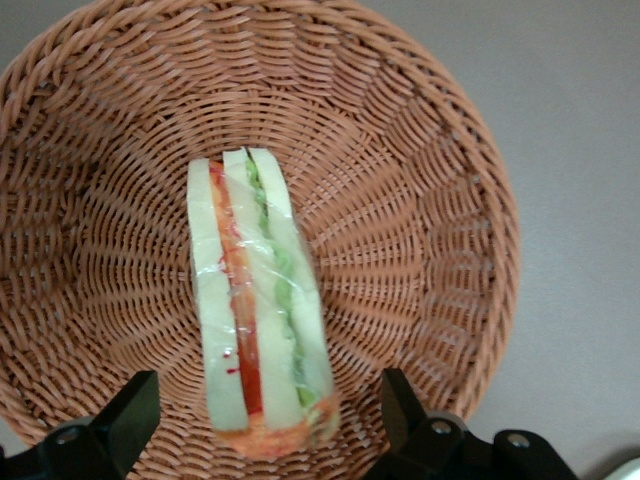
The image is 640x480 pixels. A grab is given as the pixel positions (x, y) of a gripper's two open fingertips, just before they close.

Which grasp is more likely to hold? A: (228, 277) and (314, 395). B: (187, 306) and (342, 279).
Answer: B

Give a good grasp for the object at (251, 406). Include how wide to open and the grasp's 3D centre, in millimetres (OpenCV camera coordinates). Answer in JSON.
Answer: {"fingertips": [[188, 310], [341, 274]], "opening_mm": 72, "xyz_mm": [-26, 21, 175]}

